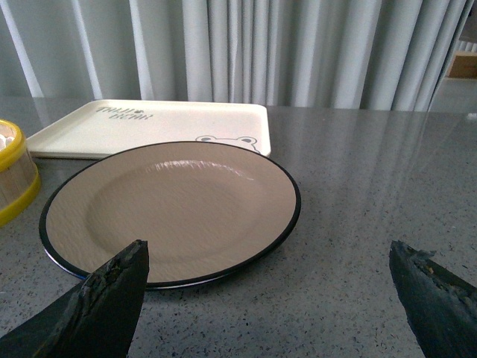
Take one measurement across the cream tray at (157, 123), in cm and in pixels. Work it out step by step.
Actual size: about 39.1 cm
Edges: (40, 130), (267, 126)
Size in the image = sqrt((267 - 40)^2 + (130 - 126)^2) = 227 px
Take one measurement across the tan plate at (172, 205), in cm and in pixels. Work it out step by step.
Actual size: about 20.8 cm
Edges: (42, 214), (298, 214)
Size in the image = 298 - 42 = 256 px
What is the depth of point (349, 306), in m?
0.225
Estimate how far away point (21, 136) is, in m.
0.340
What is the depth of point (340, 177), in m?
0.404
